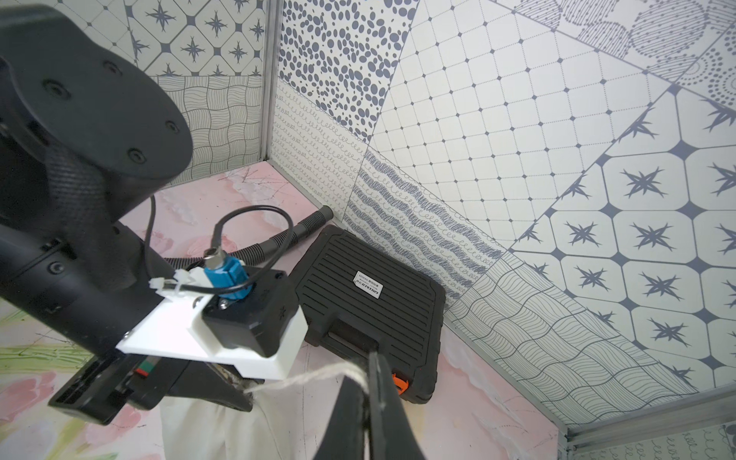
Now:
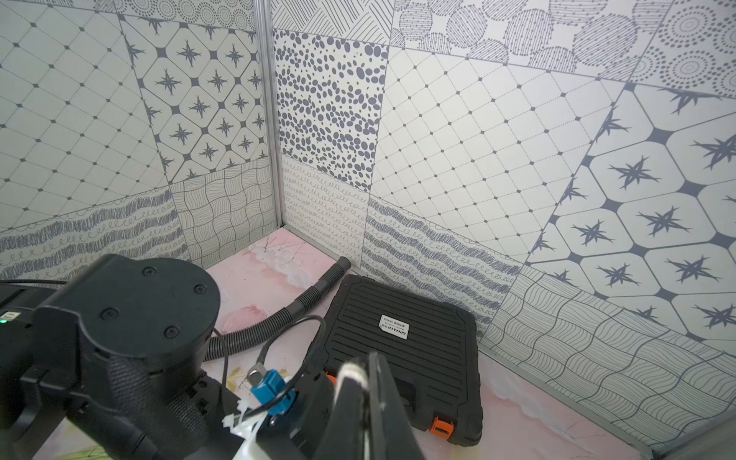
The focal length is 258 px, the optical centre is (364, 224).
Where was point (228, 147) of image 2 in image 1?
[217, 51]
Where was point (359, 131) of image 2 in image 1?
[371, 70]
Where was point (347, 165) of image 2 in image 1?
[350, 107]
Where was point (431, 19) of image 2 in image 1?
out of view
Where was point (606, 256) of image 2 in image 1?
[587, 258]
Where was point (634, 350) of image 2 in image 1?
[583, 346]
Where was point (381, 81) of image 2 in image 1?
[409, 15]
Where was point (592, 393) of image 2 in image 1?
[532, 376]
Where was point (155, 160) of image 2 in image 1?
[124, 39]
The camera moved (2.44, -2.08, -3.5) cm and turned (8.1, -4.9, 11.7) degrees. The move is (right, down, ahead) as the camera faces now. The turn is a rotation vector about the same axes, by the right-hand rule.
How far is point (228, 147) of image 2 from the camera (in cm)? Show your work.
Same point in image 1: (217, 51)
Lens distortion: small, but non-square pixels can throw off triangulation
Estimated depth ≈ 77.1 cm
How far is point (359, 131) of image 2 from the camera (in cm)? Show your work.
Same point in image 1: (371, 70)
Lens distortion: small, but non-square pixels can throw off triangulation
Estimated depth ≈ 68.2 cm
